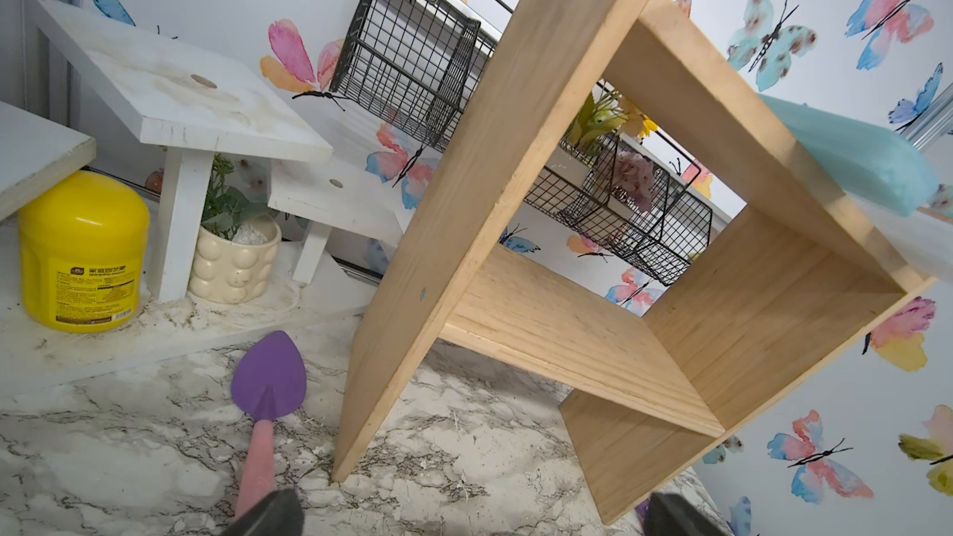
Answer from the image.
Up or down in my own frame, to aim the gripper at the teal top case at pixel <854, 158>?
Up.

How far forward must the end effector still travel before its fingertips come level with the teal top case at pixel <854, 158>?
165 millimetres.

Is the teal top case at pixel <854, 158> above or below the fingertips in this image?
Above.

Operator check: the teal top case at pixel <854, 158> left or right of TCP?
Right.

